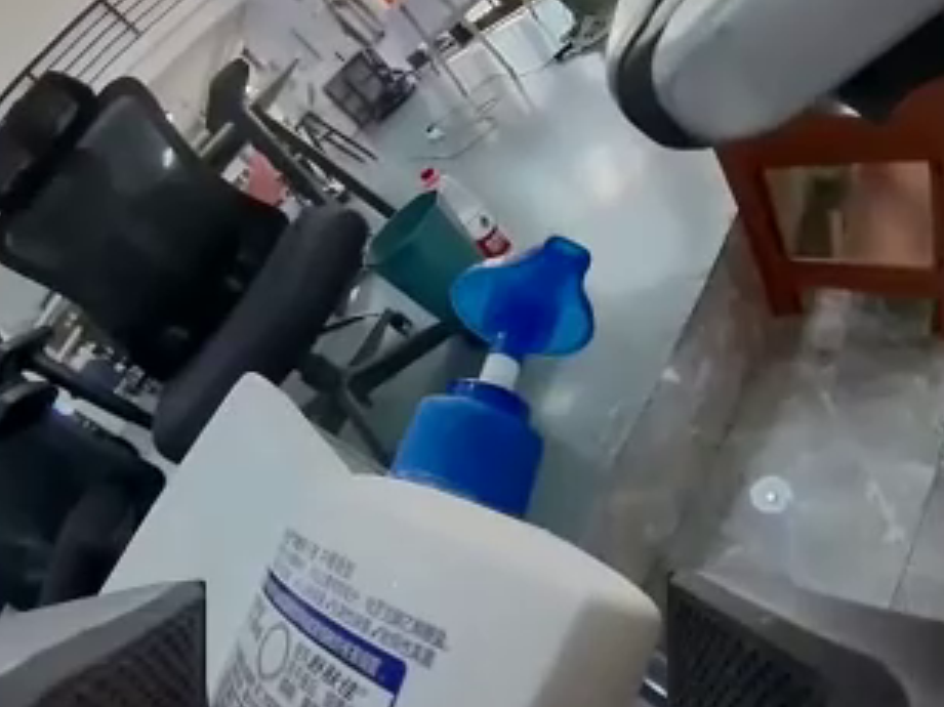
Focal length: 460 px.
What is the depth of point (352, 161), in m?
4.03
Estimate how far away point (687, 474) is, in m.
0.83
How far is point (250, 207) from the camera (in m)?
1.03
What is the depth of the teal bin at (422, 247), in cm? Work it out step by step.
Actual size ≈ 19.9 cm
Edge pixels: (399, 288), (464, 231)
Size in pixels = √((464 − 399)² + (288 − 231)²) = 86 px
Distance from the camera = focal length × actual size ÷ size in pixels = 460 × 19.9 ÷ 86 = 106.4 cm
